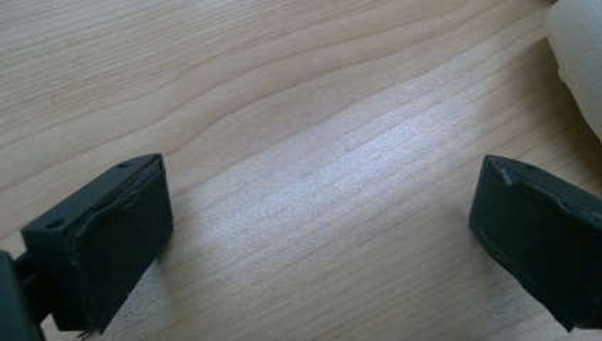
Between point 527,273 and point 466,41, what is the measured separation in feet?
0.324

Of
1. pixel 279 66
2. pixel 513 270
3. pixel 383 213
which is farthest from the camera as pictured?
pixel 279 66

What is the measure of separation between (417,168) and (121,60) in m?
0.121

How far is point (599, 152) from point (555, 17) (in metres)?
0.052

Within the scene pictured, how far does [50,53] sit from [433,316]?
0.170 m

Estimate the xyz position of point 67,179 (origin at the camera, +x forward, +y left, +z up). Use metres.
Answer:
(0.105, 0.080, -0.003)

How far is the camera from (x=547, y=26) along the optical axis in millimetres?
117

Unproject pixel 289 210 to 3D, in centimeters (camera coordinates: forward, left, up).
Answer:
(10.2, 0.4, -1.3)

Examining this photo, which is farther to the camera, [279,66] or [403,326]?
[279,66]

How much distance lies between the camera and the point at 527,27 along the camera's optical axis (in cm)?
13.3

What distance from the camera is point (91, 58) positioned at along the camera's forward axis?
4.82 inches

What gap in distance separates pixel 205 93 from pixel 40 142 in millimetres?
60

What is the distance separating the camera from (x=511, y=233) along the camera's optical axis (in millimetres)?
75

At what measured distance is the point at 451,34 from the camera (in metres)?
0.130

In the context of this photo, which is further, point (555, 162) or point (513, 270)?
point (555, 162)

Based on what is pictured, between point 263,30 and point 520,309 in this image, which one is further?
point 263,30

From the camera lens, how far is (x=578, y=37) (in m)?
0.105

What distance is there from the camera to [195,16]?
0.131 m

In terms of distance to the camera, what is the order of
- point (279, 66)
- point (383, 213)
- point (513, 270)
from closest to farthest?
point (513, 270) → point (383, 213) → point (279, 66)

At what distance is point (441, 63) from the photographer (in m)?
0.125

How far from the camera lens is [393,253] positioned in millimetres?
98

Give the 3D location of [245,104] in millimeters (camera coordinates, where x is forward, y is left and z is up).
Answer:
(116, 21, 25)

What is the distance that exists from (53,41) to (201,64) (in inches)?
2.44
